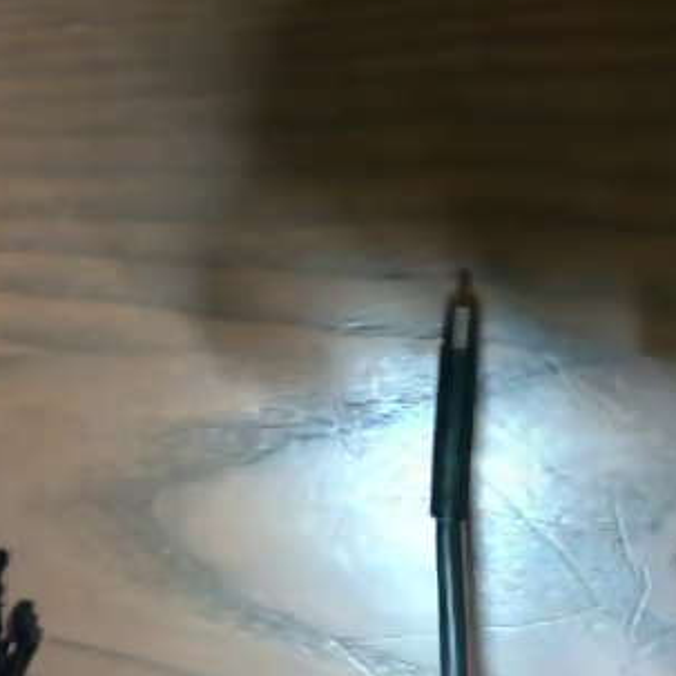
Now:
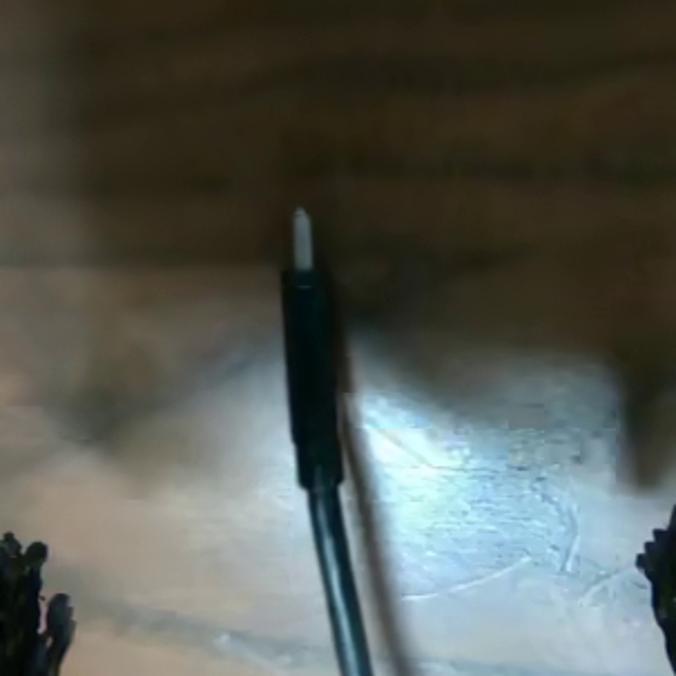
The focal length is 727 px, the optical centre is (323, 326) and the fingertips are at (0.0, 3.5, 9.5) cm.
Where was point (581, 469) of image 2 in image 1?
[653, 536]
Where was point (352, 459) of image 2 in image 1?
[468, 504]
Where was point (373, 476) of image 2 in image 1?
[480, 520]
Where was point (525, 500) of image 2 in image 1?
[604, 556]
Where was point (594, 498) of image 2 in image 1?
[663, 562]
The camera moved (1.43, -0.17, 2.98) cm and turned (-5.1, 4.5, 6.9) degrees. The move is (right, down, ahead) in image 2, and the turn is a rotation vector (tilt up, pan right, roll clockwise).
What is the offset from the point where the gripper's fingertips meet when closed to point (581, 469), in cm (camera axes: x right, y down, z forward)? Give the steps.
Match in image 1: (653, 536)
Lens distortion: small
With the camera's turn undone = (653, 536) rotated by (5.1, -4.5, -6.9) degrees = (599, 427)
Shift in y = 427 - 469 = -42 px
Pixels from centre = 427 - 326 = 101 px
Depth = (focal length * move down - pixels from centre * move ahead) / shift = (727 * (-0.17) - 101 * 2.98) / (-42) = (-123.59 - 300.98) / (-42) = -424.57 / (-42) = 10.1 cm
Right of the camera = (x - centre x) * depth / focal length = (581 - 323) * 10.1 / 727 = 3.6 cm
Down from the camera = (y - centre y) * depth / focal length = (469 - 326) * 10.1 / 727 = 2.0 cm
From the fingertips = (right, down, depth) - fingertips = (3.6, 2.0, 10.1) - (0.0, 3.5, 9.5) = (3.6, -1.5, 0.6) cm
If I closed now, would that point be between the fingertips? maybe
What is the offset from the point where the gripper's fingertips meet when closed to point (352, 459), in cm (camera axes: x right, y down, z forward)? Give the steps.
Match in image 1: (468, 504)
Lens distortion: small
With the camera's turn undone = (468, 504) rotated by (5.1, -4.5, -6.9) degrees = (423, 420)
Shift in x = 423 - 352 = 71 px
Pixels from centre = 423 - 323 = 100 px
Depth = (focal length * move right - pixels from centre * move ahead) / shift = (727 * 1.43 - 100 * 2.98) / 71 = (1039.61 - 298) / 71 = 741.61 / 71 = 10.4 cm
Right of the camera = (x - centre x) * depth / focal length = (352 - 323) * 10.4 / 727 = 0.4 cm
Down from the camera = (y - centre y) * depth / focal length = (459 - 326) * 10.4 / 727 = 1.9 cm
From the fingertips = (right, down, depth) - fingertips = (0.4, 1.9, 10.4) - (0.0, 3.5, 9.5) = (0.4, -1.6, 0.9) cm
If I closed now, would that point be between the fingertips? no
